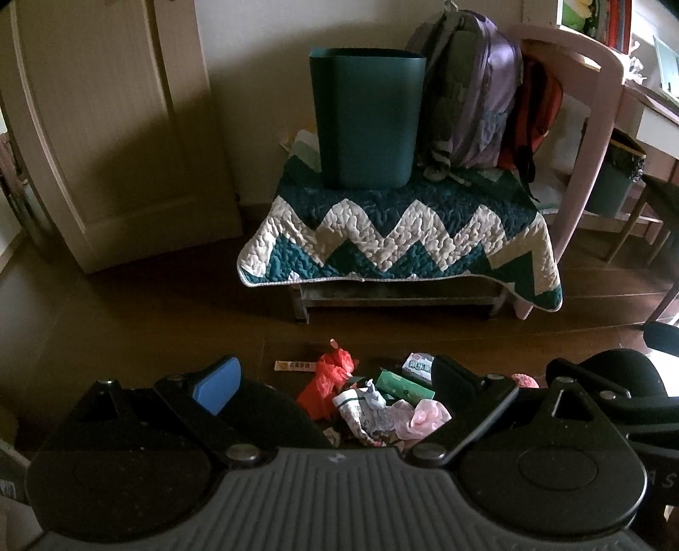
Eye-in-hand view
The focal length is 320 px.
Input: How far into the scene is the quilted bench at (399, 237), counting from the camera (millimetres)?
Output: About 615 millimetres from the camera.
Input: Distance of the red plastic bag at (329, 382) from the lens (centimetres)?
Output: It's roughly 69.4 centimetres from the lens.
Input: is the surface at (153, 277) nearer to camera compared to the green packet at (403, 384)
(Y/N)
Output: N
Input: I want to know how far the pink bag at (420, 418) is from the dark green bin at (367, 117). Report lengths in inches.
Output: ~23.3 inches
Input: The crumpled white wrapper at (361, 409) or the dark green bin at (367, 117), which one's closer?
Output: That would be the dark green bin.
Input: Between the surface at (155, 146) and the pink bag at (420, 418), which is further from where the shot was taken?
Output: The surface at (155, 146) is deeper.
